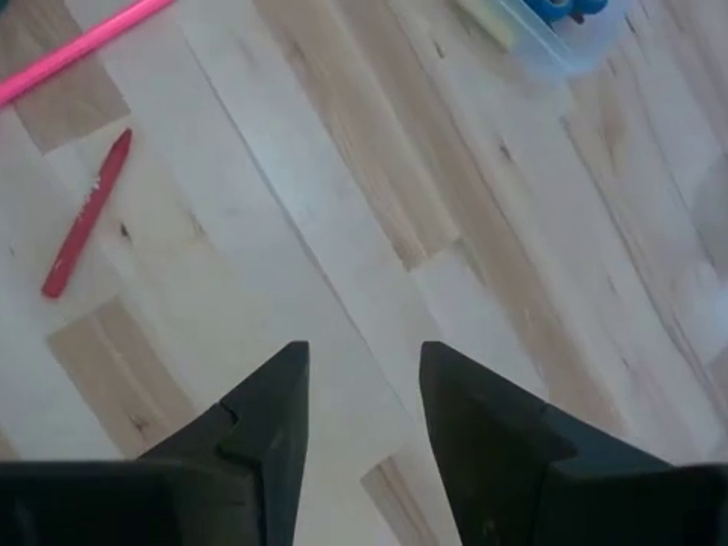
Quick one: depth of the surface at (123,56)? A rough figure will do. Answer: Around 23 centimetres.
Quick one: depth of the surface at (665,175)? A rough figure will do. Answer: Around 38 centimetres.
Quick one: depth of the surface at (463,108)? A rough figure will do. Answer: Around 31 centimetres.
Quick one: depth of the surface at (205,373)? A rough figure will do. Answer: Around 24 centimetres.
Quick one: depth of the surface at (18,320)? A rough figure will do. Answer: Around 21 centimetres.
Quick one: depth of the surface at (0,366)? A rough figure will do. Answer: Around 20 centimetres.
